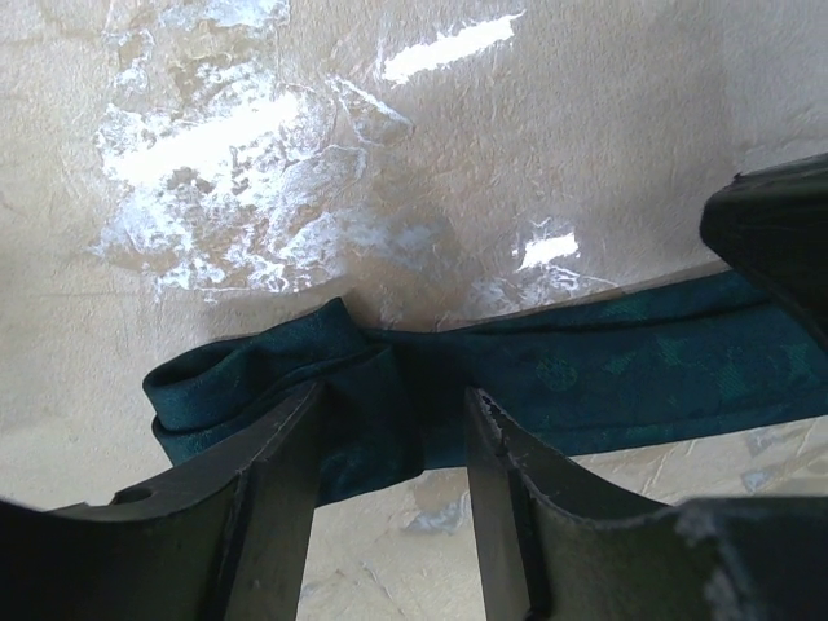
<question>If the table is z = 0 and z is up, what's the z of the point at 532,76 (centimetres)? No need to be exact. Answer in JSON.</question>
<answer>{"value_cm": 0}</answer>
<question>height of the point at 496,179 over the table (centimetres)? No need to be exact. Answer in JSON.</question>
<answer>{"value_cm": 0}</answer>
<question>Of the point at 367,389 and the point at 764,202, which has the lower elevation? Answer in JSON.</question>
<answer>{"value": "point at 367,389"}</answer>
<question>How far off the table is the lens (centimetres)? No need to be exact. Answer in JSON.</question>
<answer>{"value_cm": 14}</answer>
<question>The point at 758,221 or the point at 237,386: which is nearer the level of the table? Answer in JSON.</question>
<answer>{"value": "point at 237,386"}</answer>
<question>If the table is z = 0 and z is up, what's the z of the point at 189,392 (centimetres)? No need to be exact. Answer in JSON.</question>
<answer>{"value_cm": 3}</answer>
